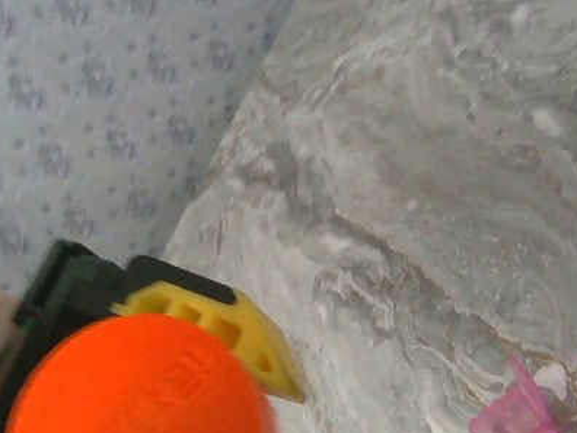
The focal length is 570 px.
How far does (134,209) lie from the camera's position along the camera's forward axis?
0.786 m

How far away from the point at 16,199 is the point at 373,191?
46.0cm

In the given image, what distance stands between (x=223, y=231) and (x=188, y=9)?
1.022 feet

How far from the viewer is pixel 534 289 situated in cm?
35.8

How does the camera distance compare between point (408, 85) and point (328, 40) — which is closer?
point (408, 85)

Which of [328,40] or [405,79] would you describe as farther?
[328,40]

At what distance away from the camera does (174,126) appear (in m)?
0.789

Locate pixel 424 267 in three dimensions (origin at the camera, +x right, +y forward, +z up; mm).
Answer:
(102, 427, -39)

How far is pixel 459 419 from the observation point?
0.354 m

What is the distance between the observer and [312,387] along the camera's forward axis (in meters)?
0.456

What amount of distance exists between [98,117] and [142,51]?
10.2 cm

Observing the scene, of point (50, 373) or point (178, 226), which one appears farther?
point (178, 226)

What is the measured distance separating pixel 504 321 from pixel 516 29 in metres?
0.239

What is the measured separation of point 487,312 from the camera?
1.226 ft

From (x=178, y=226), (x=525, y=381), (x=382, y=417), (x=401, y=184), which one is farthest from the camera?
(x=178, y=226)

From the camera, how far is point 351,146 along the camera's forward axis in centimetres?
55.2

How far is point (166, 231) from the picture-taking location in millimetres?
818

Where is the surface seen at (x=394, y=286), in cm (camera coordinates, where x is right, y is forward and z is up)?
(8.1, 44.0, -5.5)

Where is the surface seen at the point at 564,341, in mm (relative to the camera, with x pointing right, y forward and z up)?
(161, 330, -73)

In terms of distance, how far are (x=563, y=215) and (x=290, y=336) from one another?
0.243 m

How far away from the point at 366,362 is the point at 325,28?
0.418 metres

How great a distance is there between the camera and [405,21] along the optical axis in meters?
0.574

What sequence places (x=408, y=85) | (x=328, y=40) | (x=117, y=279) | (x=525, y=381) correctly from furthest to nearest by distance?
(x=328, y=40)
(x=408, y=85)
(x=525, y=381)
(x=117, y=279)
